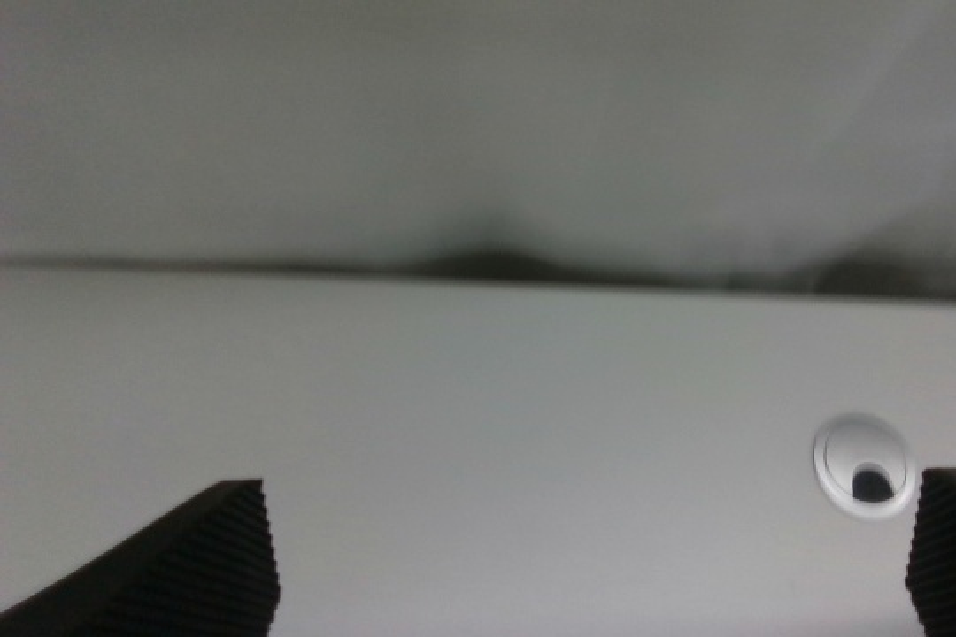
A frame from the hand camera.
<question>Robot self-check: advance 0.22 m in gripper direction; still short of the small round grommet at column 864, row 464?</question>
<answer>yes</answer>
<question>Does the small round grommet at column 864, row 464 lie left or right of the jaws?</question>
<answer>right</answer>
